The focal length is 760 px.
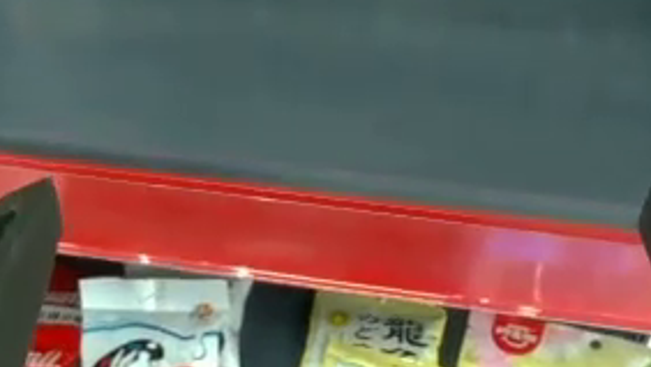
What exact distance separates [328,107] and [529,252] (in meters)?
0.111

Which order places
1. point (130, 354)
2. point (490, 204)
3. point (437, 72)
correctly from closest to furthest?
point (490, 204) → point (437, 72) → point (130, 354)

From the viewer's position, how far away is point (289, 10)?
0.423 metres

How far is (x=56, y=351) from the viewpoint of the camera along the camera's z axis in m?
0.696

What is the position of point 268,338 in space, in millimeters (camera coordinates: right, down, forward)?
(-56, 159, 770)

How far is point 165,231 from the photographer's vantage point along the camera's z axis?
319 millimetres

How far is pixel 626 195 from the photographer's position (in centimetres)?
30.8

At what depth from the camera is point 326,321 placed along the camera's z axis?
2.488 feet

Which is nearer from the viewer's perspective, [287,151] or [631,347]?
[287,151]

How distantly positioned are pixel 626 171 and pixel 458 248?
7.9cm

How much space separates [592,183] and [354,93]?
0.113 meters

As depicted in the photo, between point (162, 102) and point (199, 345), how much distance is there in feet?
1.333

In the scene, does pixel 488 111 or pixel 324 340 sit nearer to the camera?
pixel 488 111

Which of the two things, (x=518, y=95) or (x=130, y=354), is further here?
(x=130, y=354)

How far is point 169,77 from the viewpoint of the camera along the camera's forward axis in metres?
0.367

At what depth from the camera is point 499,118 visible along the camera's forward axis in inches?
13.68

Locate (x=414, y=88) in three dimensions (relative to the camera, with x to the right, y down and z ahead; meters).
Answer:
(0.042, -0.043, 0.365)

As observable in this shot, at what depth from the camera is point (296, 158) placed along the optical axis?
32.0cm

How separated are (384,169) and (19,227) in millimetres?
216

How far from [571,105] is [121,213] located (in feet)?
0.679

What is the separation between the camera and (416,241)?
305 mm

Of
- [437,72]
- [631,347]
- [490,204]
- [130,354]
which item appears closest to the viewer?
[490,204]

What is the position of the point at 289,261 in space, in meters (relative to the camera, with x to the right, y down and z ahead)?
(-0.014, 0.033, 0.316)
